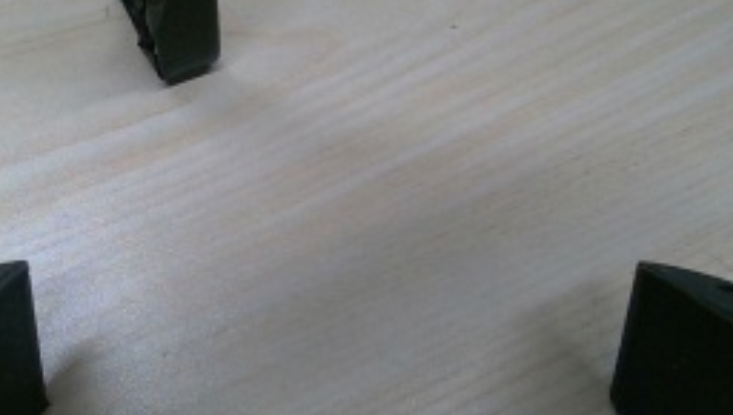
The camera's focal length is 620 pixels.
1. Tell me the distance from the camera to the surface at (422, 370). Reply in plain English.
The estimated depth of the surface at (422, 370) from the camera is 10.3 cm.
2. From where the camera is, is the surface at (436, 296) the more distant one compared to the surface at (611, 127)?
no
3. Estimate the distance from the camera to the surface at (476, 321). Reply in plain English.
Seen from the camera, the surface at (476, 321) lies at a depth of 10.9 cm.
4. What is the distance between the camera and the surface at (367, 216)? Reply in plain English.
The z-distance from the camera to the surface at (367, 216) is 11.7 cm.
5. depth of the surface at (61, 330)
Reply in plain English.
The surface at (61, 330) appears at a camera distance of 9.8 cm.
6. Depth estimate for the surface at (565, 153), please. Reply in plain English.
From where the picture was taken, the surface at (565, 153) is about 12.9 cm away.
